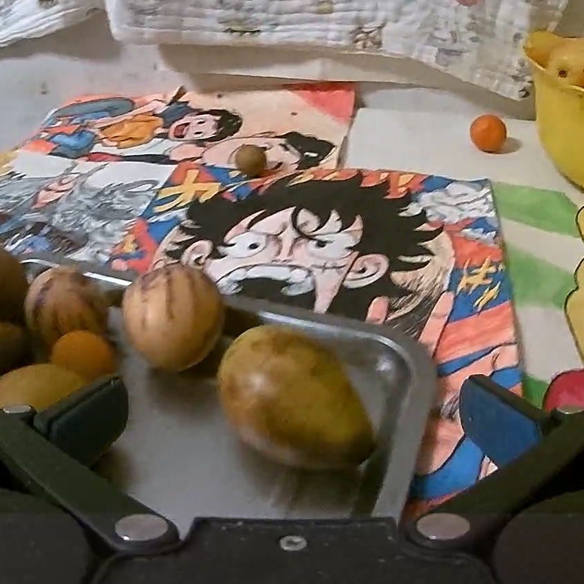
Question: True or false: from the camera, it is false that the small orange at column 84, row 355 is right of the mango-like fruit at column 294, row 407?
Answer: true

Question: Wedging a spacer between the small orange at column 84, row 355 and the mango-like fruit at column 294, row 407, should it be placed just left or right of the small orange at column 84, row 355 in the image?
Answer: right

